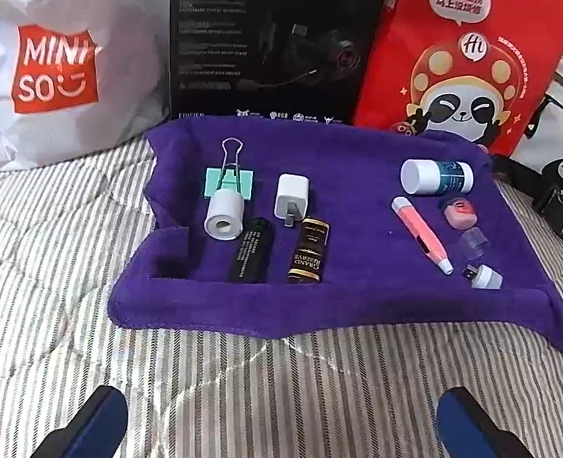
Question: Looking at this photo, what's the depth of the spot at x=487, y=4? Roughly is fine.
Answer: 31 centimetres

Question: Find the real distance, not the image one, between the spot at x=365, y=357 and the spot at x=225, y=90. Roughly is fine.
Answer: 30 centimetres

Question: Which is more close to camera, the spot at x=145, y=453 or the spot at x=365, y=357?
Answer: the spot at x=145, y=453

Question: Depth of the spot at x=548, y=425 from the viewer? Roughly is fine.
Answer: 22 centimetres

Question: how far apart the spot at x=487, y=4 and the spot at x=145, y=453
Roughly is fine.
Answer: 50 centimetres

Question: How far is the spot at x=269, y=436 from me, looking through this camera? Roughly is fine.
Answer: 21 centimetres

